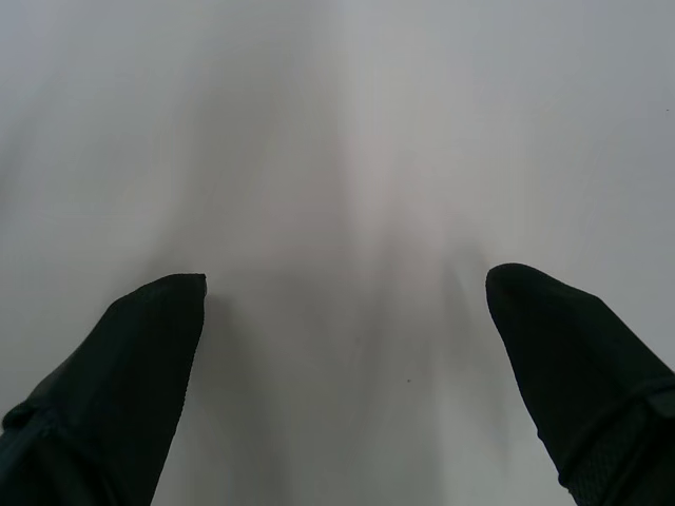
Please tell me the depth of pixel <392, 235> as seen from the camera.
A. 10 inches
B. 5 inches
B
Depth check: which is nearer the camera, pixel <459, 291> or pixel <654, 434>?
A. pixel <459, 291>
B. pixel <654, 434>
B
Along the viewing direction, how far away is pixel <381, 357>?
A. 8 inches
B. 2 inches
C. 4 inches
C
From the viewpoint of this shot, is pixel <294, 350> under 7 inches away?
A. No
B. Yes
B
